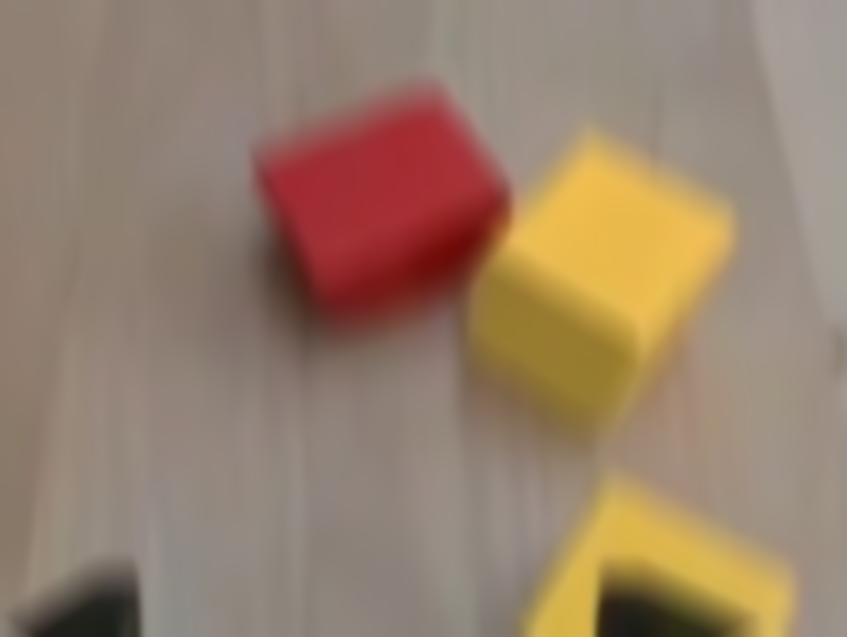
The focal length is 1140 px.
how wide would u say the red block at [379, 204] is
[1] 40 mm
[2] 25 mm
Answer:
1
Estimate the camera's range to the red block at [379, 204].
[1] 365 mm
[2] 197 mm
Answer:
2
